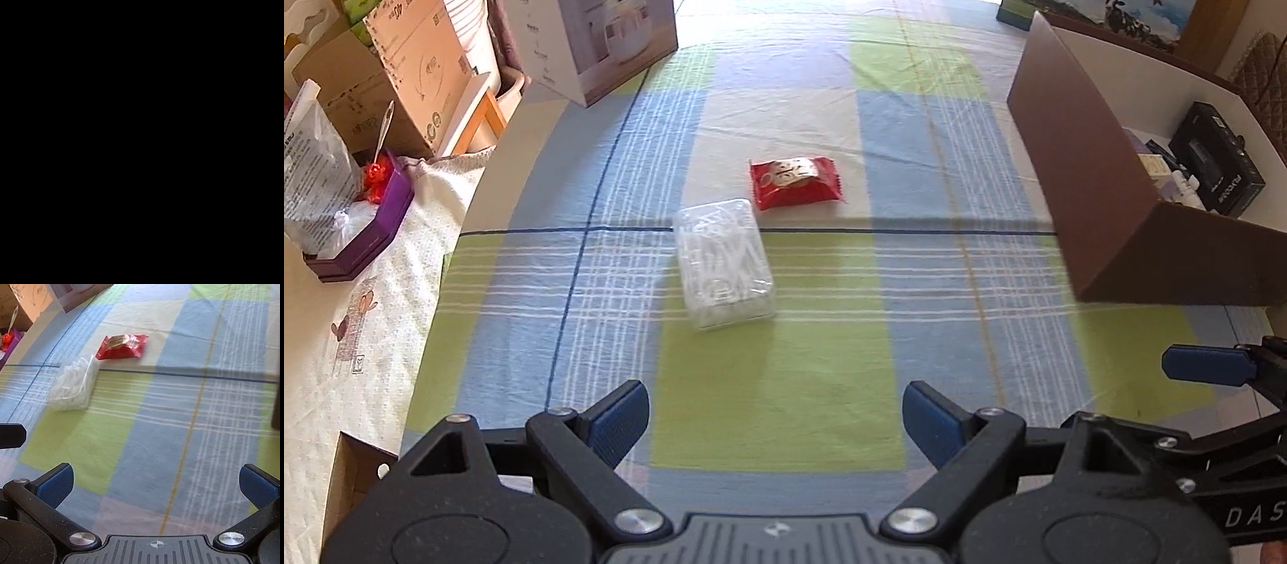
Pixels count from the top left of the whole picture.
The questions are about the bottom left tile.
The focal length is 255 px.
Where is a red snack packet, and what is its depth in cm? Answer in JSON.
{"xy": [122, 346], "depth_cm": 36.0}
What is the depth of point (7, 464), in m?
0.32
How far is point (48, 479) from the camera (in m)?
0.10
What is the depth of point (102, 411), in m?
0.33
